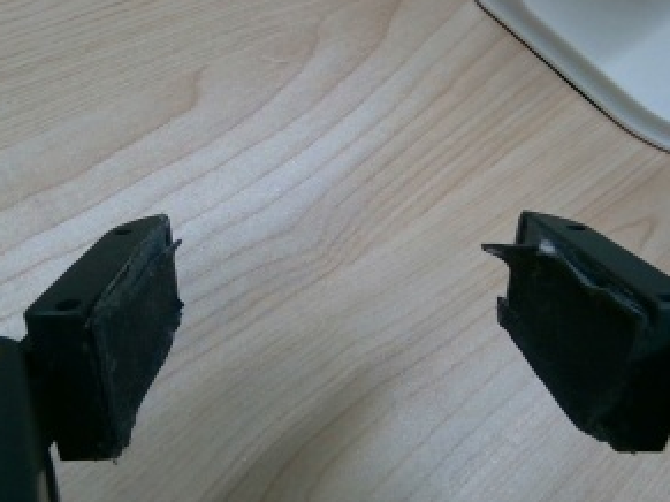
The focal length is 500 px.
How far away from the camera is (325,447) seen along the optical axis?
125 millimetres

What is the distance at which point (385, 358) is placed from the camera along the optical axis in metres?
0.139

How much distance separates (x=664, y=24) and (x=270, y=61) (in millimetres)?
170

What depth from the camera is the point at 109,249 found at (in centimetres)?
8.7

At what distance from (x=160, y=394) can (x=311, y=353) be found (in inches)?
1.59

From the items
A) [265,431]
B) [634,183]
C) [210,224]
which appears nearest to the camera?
[265,431]

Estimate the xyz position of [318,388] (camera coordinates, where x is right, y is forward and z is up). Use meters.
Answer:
(-0.004, 0.131, -0.036)

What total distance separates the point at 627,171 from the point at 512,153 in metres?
0.046

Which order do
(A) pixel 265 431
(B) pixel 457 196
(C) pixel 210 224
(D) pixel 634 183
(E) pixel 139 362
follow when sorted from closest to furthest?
(E) pixel 139 362 → (A) pixel 265 431 → (C) pixel 210 224 → (B) pixel 457 196 → (D) pixel 634 183

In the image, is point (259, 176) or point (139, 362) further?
point (259, 176)

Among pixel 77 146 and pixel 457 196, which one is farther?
pixel 457 196

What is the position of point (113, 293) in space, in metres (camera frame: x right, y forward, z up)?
(-0.034, 0.075, -0.007)

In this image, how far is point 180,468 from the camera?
116mm

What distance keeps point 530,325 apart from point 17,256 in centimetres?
12.8

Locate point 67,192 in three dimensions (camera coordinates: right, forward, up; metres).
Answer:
(-0.078, 0.141, 0.017)

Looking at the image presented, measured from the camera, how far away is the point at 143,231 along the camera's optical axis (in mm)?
93

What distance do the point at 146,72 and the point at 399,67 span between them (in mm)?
92

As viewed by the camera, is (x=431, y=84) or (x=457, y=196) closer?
(x=457, y=196)

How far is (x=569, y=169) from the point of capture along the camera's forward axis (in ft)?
0.612

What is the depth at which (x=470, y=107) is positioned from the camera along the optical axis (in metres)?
0.190

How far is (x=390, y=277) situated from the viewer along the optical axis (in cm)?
15.1

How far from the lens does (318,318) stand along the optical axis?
14.0 cm

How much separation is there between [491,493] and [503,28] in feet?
0.597
